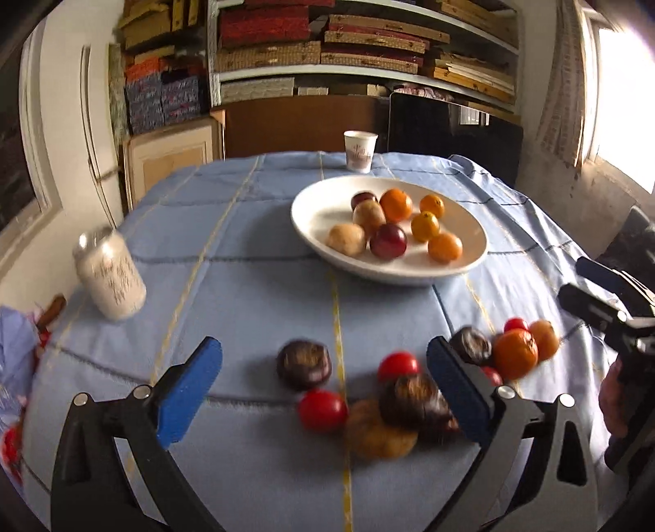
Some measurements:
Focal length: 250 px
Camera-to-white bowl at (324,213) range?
approx. 34.9 cm
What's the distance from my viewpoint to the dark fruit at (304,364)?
approx. 16.8 cm
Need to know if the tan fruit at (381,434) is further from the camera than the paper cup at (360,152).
no
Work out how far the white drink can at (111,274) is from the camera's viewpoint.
approx. 17.5 cm
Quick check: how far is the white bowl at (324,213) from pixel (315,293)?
approx. 14.4 cm
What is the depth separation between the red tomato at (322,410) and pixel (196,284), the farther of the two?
approx. 11.5 cm
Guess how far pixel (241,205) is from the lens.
approx. 39.4 cm
